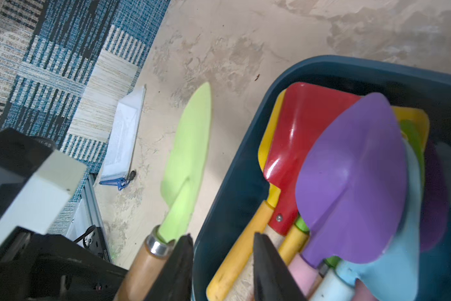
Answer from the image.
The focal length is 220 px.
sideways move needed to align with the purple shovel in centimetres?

My estimate is 8.7 centimetres right.

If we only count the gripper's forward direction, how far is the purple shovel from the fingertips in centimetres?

Around 5.4 centimetres to go.

